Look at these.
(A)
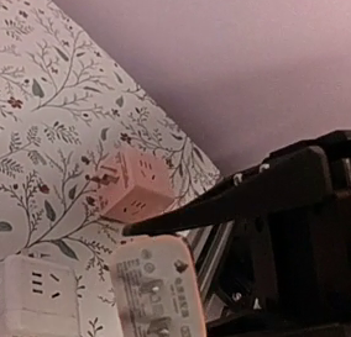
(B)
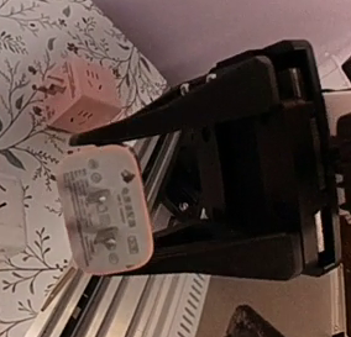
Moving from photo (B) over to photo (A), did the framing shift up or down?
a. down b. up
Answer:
b.
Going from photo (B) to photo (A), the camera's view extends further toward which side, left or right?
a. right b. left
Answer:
b.
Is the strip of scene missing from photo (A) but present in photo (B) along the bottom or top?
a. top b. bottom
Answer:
b.
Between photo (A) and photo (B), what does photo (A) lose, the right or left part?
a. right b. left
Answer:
a.
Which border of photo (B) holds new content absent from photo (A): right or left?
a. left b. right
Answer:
b.
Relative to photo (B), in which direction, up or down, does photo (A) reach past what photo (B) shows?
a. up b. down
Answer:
a.
